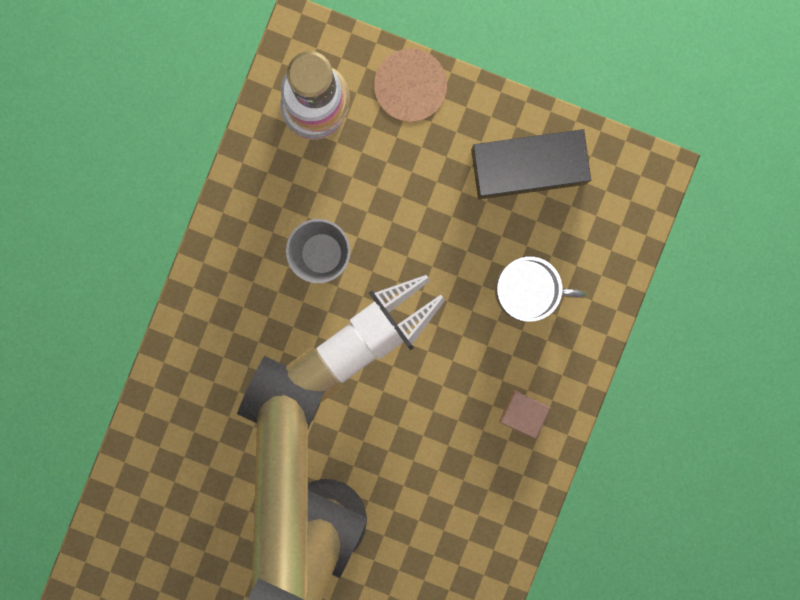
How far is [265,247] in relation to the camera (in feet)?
8.361

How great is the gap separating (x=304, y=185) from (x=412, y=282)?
216 mm

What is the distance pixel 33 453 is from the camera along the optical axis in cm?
322.2

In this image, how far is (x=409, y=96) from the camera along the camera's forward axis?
2545 mm

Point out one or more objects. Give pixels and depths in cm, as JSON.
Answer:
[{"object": "mug", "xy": [531, 289], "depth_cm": 254.3}, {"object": "can", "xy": [311, 79], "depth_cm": 223.5}]

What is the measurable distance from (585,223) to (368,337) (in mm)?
344

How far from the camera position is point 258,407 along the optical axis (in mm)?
2410

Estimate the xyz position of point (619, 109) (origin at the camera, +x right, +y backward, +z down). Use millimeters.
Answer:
(364, -3225, -316)

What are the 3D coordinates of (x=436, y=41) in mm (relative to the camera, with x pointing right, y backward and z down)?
(61, -3226, -429)

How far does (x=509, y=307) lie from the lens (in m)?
2.543

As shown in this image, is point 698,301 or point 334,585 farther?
point 698,301

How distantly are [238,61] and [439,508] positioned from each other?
1.006 meters

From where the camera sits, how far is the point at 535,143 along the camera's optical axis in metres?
2.466

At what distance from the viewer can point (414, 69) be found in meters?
2.546

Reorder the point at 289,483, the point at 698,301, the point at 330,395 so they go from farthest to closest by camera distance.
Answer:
the point at 698,301
the point at 330,395
the point at 289,483

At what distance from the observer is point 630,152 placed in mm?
2549

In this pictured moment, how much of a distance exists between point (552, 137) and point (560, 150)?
1.9 cm

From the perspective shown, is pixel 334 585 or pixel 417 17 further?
pixel 417 17
